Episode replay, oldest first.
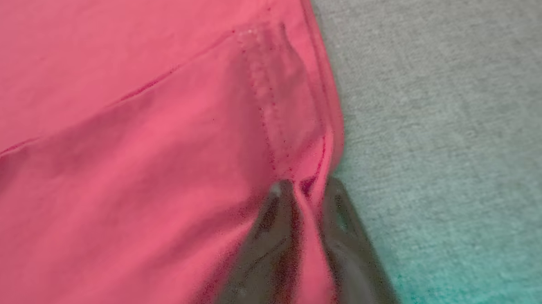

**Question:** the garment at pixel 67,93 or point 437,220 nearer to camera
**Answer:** point 437,220

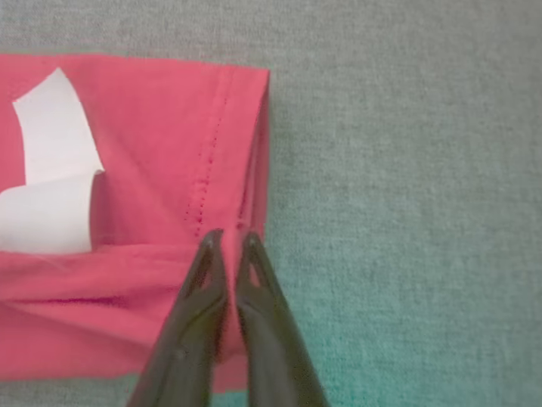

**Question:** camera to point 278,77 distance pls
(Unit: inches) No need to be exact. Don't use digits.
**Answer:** six inches

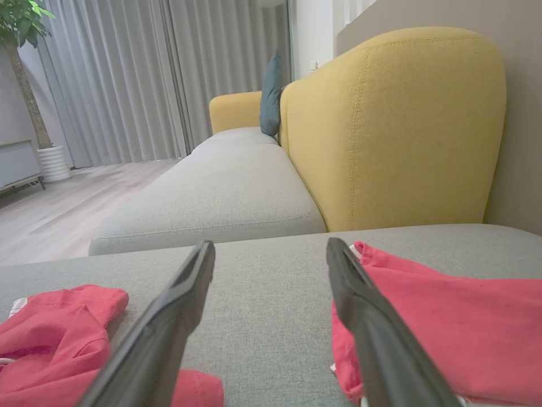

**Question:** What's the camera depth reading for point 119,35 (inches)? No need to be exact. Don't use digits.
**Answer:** one hundred thirty inches

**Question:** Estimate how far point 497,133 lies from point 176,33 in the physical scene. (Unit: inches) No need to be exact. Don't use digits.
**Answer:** one hundred forty-six inches

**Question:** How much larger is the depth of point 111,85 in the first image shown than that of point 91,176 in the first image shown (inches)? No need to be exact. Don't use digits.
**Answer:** one inch

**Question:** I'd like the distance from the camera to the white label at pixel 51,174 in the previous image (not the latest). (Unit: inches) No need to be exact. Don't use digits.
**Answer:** five inches

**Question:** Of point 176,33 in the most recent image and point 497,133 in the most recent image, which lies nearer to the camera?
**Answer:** point 497,133 in the most recent image

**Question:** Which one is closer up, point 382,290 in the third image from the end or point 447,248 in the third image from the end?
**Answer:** point 382,290 in the third image from the end

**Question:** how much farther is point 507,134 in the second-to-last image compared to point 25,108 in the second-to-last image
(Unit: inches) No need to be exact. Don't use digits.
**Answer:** one inch

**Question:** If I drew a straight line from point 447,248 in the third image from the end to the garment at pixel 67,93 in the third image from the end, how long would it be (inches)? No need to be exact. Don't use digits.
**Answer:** six inches

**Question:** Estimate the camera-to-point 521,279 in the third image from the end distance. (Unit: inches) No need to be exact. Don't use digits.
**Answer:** three inches

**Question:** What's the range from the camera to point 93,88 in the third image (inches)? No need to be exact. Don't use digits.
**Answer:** one hundred thirty-six inches

